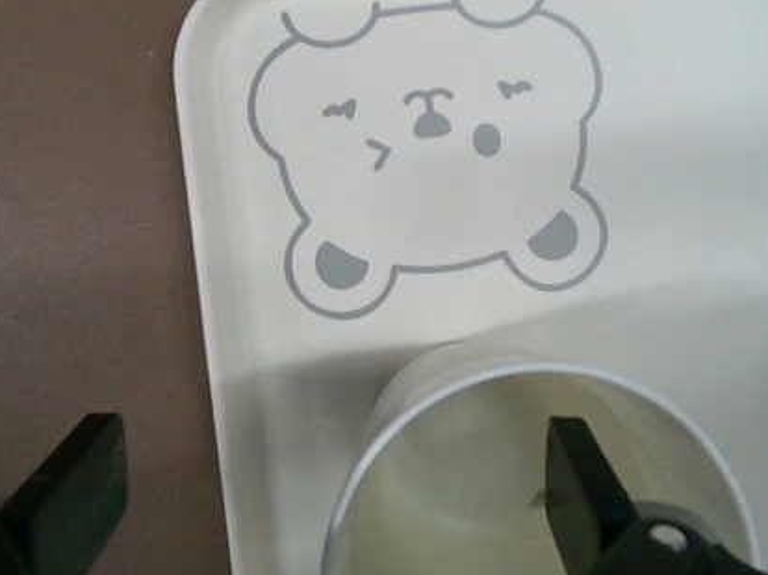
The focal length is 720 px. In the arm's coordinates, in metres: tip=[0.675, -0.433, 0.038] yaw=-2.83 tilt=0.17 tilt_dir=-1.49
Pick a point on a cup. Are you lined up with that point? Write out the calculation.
Cup: pixel (438, 536)
Spot straight below the gripper: (339, 414)
Offset right in the image ≈ 0.028 m
Offset up in the image ≈ -0.033 m
Image right, in the arm's axes = (cos(yaw), sin(yaw)) = (cos(-2.83), sin(-2.83)) = (-0.952, -0.307)
Image up, in the arm's axes = (-sin(yaw), cos(yaw)) = (0.307, -0.952)
Move = offset right × image right + offset up × image up = 0.028 × (-0.952, -0.307) + (-0.033) × (0.307, -0.952) = (-0.037, 0.023) m
Goal = tip + move = (0.675, -0.433) + (-0.037, 0.023) = (0.638, -0.410) m
Distance to move = √((-0.037)² + 0.023²) = 0.044 m
Lined up (within 0.02 m)? 0.044 ≥ 0.02, so no
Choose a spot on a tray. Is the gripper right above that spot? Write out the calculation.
Tray: pixel (653, 147)
Spot straight below the gripper: (339, 414)
Offset right in the image ≈ 0.095 m
Offset up in the image ≈ 0.076 m
Image right, in the arm's axes = (cos(yaw), sin(yaw)) = (cos(-2.83), sin(-2.83)) = (-0.952, -0.307)
Image up, in the arm's axes = (-sin(yaw), cos(yaw)) = (0.307, -0.952)
Move = offset right × image right + offset up × image up = 0.095 × (-0.952, -0.307) + 0.076 × (0.307, -0.952) = (-0.067, -0.102) m
Goal = tip + move = (0.675, -0.433) + (-0.067, -0.102) = (0.608, -0.535) m
Distance to move = √((-0.067)² + (-0.102)²) = 0.122 m
Lined up (within 0.02 m)? 0.122 ≥ 0.02, so no
